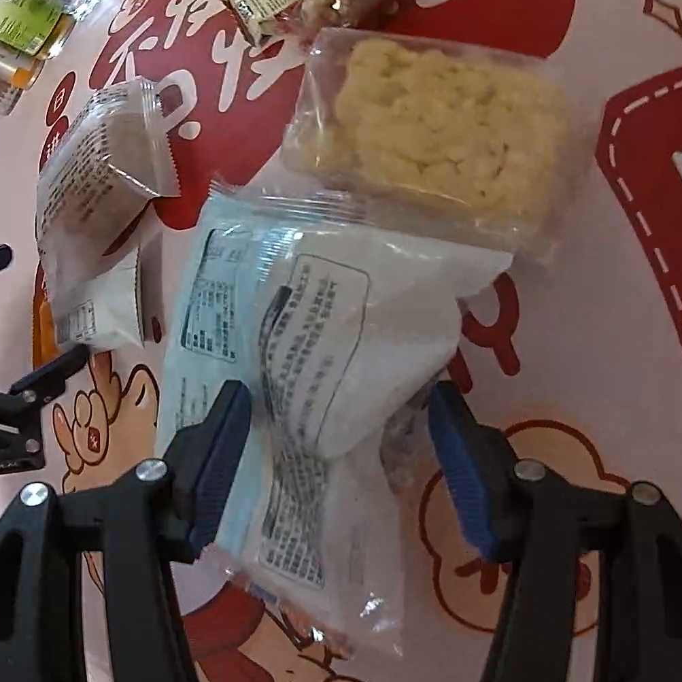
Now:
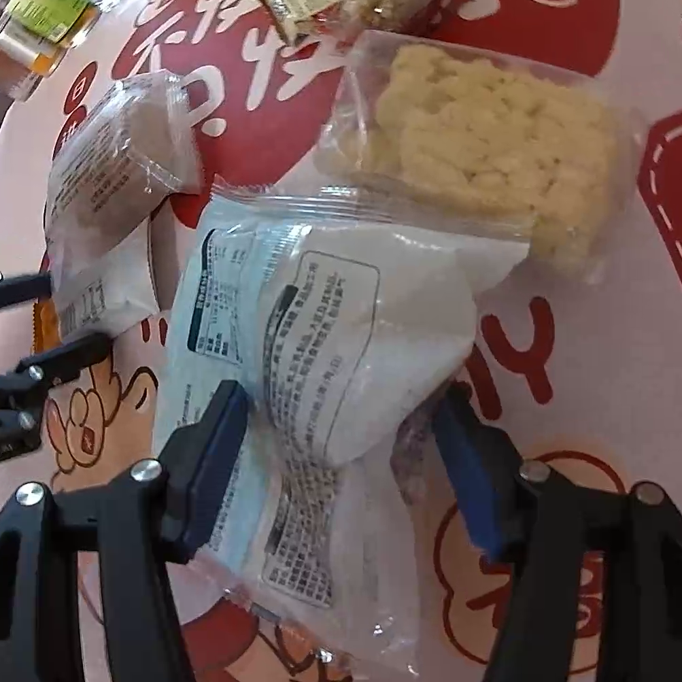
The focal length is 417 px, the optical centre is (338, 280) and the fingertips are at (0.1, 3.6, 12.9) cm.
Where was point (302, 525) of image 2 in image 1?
[293, 510]
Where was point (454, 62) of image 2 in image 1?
[408, 54]
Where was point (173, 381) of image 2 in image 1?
[171, 377]
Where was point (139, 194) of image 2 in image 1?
[122, 201]
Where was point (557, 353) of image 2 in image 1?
[522, 326]
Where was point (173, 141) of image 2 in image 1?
[150, 148]
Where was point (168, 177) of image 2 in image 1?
[149, 184]
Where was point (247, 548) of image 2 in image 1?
[245, 532]
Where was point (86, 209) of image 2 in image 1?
[73, 220]
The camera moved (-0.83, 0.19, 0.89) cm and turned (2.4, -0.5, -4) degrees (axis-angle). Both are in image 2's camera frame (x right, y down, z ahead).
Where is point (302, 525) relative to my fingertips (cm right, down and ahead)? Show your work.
In image 1: (293, 510)
Lens distortion: too large to triangulate
Estimated depth: about 10.5 cm
Right of the camera: about -1.0 cm
Down from the camera: about 7.0 cm
From the fingertips = (right, down, depth) - fingertips = (-1.0, 7.0, 10.5) - (0.1, 3.6, 12.9) = (-1.1, 3.4, -2.4) cm
Between the fingers? no
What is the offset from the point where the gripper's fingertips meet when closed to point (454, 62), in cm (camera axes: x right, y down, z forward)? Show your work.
In image 1: (408, 54)
Lens distortion: too large to triangulate
Estimated depth: about 11.7 cm
Right of the camera: about 3.7 cm
Down from the camera: about -7.0 cm
From the fingertips = (right, down, depth) - fingertips = (3.7, -7.0, 11.7) - (0.1, 3.6, 12.9) = (3.6, -10.6, -1.2) cm
Between the fingers? no
